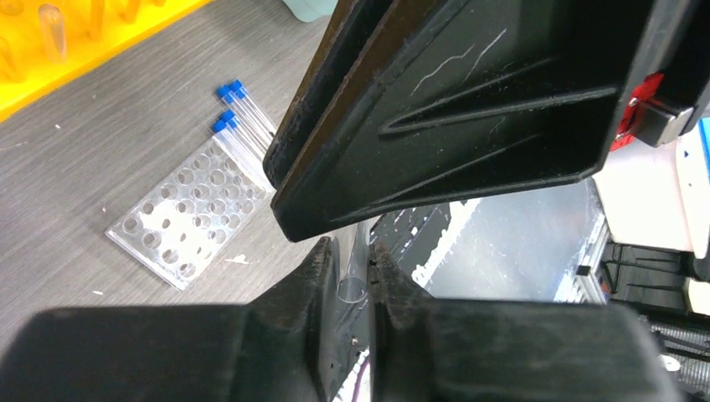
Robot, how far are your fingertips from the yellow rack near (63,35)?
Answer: About 25 centimeters
